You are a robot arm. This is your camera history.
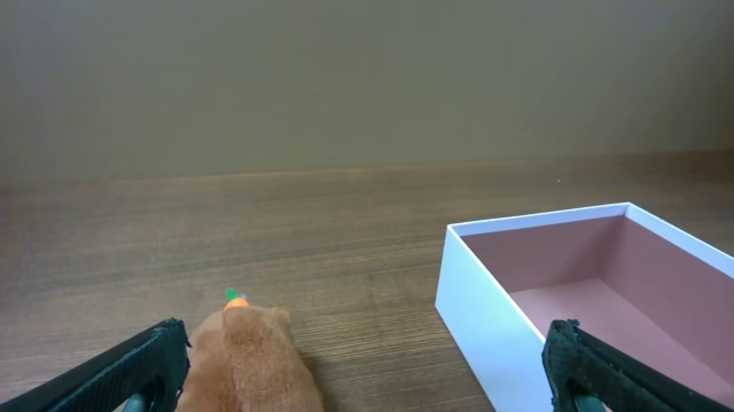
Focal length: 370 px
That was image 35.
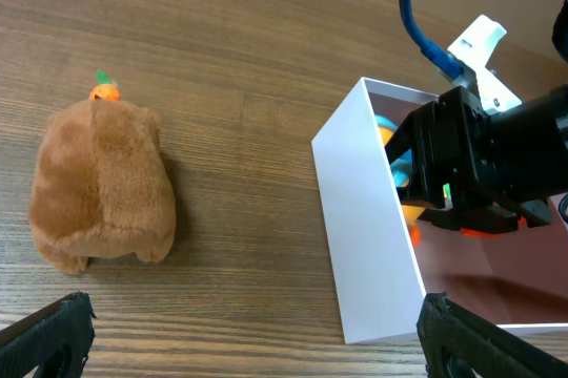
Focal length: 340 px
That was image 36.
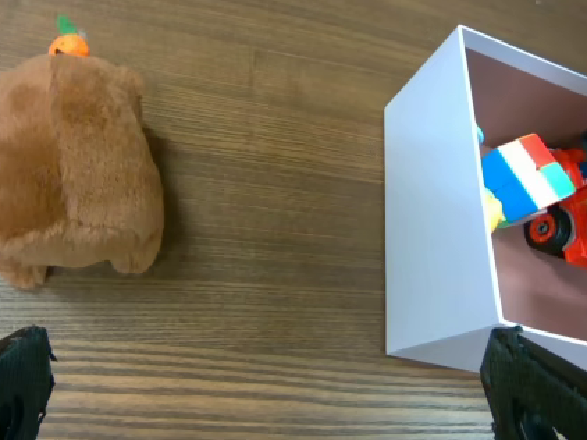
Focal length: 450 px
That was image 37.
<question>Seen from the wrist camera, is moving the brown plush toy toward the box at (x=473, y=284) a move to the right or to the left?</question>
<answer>right</answer>
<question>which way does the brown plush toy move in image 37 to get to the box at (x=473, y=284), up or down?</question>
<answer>down</answer>
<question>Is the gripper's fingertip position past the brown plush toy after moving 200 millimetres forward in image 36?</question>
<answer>yep</answer>
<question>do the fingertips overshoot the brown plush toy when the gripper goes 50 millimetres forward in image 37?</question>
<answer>nope</answer>
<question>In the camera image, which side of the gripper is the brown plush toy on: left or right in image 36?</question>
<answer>left</answer>
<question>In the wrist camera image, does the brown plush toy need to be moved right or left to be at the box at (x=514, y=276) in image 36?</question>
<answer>right</answer>
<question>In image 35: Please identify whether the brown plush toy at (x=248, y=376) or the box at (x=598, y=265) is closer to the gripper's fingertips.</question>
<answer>the brown plush toy</answer>
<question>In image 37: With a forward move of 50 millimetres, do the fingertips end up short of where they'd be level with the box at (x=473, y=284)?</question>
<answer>yep</answer>
